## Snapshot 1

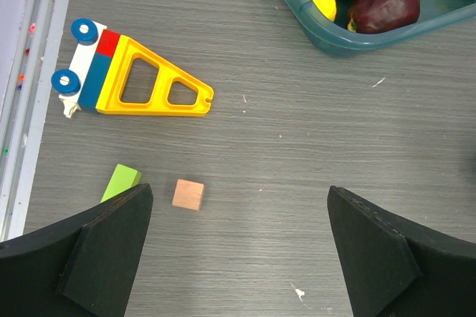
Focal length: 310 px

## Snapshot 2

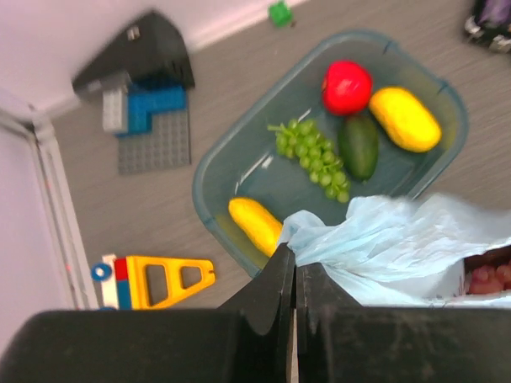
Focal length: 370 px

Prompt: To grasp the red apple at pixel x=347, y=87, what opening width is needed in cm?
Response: 6.9 centimeters.

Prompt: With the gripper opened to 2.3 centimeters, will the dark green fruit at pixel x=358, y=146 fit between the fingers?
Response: No.

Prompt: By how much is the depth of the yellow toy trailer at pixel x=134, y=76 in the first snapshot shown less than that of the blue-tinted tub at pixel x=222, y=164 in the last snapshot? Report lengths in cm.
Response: 13.5 centimeters.

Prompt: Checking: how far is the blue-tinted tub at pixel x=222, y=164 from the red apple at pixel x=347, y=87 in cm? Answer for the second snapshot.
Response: 21.1 centimeters.

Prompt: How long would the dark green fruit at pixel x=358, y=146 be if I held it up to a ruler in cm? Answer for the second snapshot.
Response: 9.5 centimeters.

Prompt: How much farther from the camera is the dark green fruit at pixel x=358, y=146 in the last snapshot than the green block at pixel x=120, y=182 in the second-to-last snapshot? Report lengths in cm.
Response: 16.9 centimeters.

